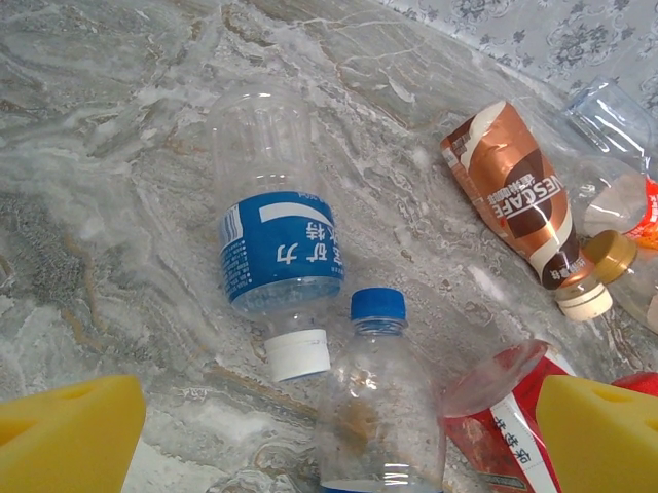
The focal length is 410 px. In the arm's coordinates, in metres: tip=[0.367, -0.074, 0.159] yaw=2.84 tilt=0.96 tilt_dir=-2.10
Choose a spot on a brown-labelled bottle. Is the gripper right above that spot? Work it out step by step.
Brown-labelled bottle: pixel (514, 195)
Going straight down, the gripper lands at: (259, 429)
Gap right in the picture ~ 0.152 m
Gap up in the picture ~ 0.145 m
Picture right, in the arm's axes = (cos(yaw), sin(yaw)) = (cos(2.84), sin(2.84)) = (-0.955, 0.297)
Picture up, in the arm's axes = (-sin(yaw), cos(yaw)) = (-0.297, -0.955)
Move = gap right * picture right + gap up * picture up = 0.152 * (-0.955, 0.297) + 0.145 * (-0.297, -0.955) = (-0.188, -0.093) m
Target = tip + move = (0.367, -0.074) + (-0.188, -0.093) = (0.179, -0.167) m
Length of the move = sqrt((-0.188)**2 + (-0.093)**2) = 0.210 m
Lined up (within 0.02 m)? 0.210 >= 0.02, so no
